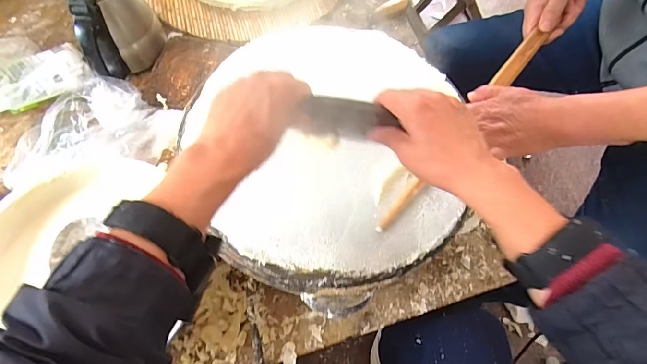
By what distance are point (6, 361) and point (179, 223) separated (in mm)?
106

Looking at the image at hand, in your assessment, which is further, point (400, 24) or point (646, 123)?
point (400, 24)

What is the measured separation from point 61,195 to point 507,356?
0.638m

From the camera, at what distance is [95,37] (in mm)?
597

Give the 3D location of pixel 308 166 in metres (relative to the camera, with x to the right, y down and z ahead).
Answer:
(-0.018, -0.019, 0.456)

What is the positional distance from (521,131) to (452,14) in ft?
3.219

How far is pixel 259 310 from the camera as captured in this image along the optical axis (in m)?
0.530

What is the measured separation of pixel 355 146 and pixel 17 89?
594 millimetres

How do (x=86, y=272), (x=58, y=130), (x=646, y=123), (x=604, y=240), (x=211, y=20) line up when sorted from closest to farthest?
1. (x=86, y=272)
2. (x=604, y=240)
3. (x=646, y=123)
4. (x=58, y=130)
5. (x=211, y=20)

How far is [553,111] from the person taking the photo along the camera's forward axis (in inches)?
16.48

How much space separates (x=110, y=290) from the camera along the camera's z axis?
0.211 m

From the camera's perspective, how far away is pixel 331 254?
421 mm

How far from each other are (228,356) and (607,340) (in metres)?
0.427

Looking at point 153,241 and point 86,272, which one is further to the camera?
point 153,241

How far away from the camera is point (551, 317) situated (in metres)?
0.268

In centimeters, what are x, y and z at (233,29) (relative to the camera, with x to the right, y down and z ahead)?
(-17.3, -29.5, 73.3)

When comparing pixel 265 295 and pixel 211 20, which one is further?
pixel 211 20

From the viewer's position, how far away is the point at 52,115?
1.955 ft

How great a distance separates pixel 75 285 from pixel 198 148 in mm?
118

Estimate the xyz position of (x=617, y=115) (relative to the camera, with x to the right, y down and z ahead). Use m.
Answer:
(0.301, -0.068, 0.388)

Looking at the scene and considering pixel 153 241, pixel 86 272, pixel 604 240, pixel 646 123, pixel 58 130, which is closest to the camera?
pixel 86 272

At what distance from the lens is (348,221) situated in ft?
1.424

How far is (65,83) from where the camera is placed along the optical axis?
0.656 meters
